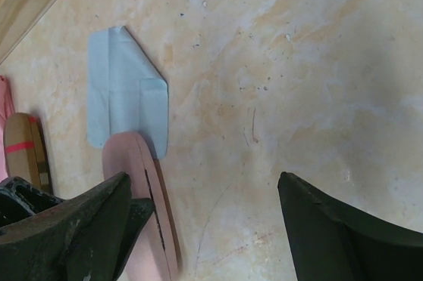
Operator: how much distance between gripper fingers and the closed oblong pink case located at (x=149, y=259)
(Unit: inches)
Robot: about 6.1 in
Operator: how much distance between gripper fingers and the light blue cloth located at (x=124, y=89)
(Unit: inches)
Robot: about 8.1 in
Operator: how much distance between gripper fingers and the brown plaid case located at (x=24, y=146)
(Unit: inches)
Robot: about 14.4 in
